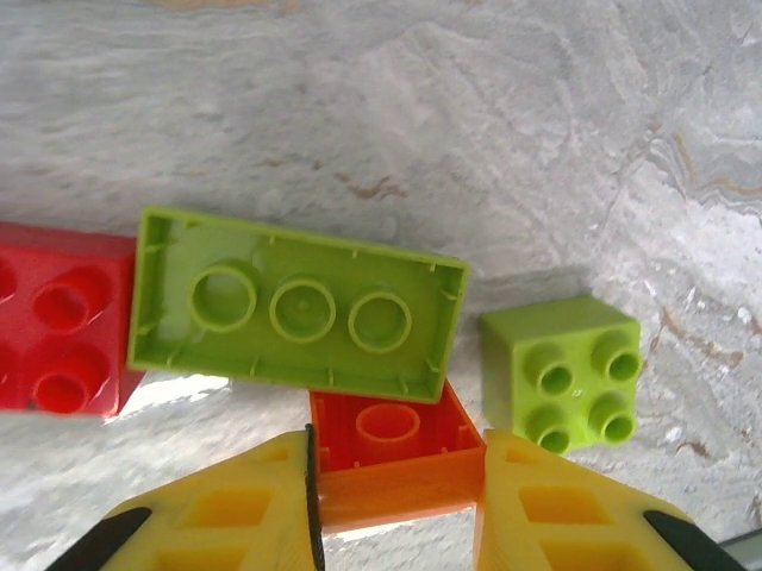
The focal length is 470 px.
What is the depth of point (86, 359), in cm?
8.4
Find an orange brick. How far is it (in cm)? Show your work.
Location: (393, 434)
Endpoints: (396, 401), (405, 520)
Apparent span = √((405 - 396)² + (520 - 401)²) = 119 px
Real span ≈ 2.2 cm
Depth = focal length × real span / apparent span = 470 × 2.2 / 119 = 8.7 cm
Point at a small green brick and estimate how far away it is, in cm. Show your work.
Location: (566, 375)
Endpoints: (484, 377), (640, 373)
Apparent span = √((640 - 484)² + (377 - 373)²) = 156 px
Real span ≈ 3.5 cm
Depth = focal length × real span / apparent span = 470 × 3.5 / 156 = 10.5 cm
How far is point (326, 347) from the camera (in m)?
0.093
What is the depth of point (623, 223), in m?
0.118
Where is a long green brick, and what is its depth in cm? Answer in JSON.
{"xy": [298, 309], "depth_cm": 9.0}
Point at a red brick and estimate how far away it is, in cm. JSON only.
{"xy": [60, 321], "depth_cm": 8.2}
